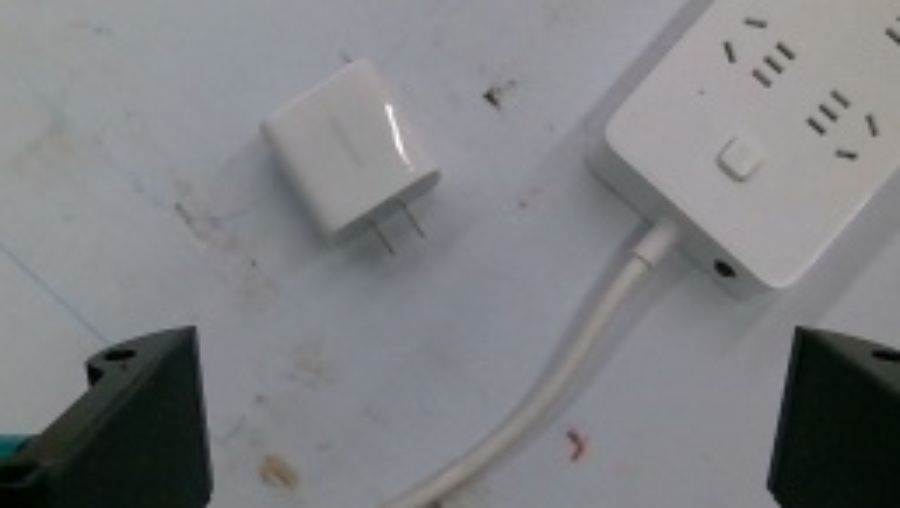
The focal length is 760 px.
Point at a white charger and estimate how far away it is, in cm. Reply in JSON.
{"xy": [358, 166], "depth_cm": 26.4}
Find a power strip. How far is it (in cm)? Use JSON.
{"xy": [849, 36], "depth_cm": 26.1}
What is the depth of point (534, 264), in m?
0.288
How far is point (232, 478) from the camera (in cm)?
28.7
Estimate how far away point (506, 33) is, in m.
0.290
